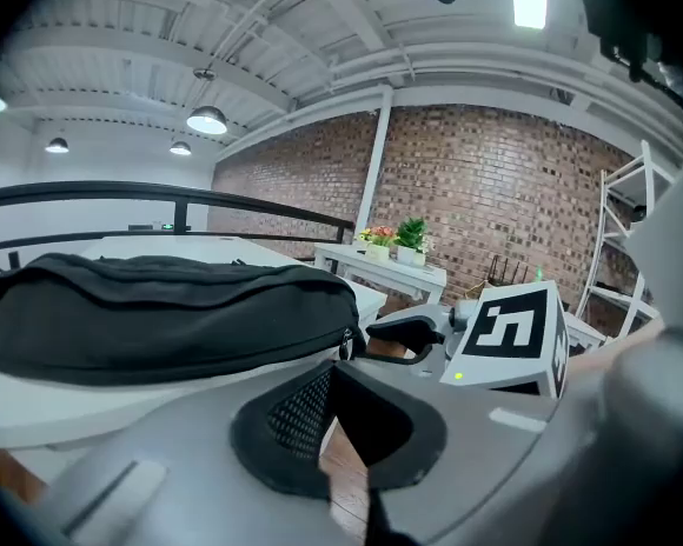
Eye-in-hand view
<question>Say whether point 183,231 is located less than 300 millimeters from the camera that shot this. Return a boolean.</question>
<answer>False</answer>
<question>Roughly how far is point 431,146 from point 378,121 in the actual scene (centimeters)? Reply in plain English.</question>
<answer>Point 378,121 lies at a distance from point 431,146 of about 60.2 centimeters.</answer>
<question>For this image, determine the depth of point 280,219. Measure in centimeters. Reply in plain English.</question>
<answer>Point 280,219 is at a depth of 272.5 centimeters.</answer>
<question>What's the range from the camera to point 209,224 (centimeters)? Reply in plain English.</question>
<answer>The camera is separated from point 209,224 by 501.3 centimeters.</answer>
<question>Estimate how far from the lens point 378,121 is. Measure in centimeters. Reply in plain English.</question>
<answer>In camera coordinates, point 378,121 has a depth of 150.7 centimeters.</answer>
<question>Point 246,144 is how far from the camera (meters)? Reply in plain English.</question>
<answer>The distance from the camera to point 246,144 is 3.284 meters.</answer>
